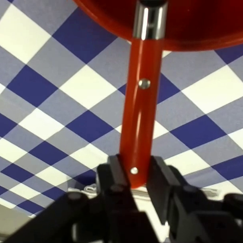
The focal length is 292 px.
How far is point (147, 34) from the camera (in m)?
0.14
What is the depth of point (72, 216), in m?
0.11
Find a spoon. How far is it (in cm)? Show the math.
Pixel: (142, 107)
Opposite edges: (126, 91), (157, 95)
Apparent size = sqrt((157 - 126)^2 + (95 - 91)^2) = 31 px
Real size: about 1.6 cm
Depth = focal length * real size / apparent size = 292 * 1.6 / 31 = 15.1 cm
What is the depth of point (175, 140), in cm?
32.4
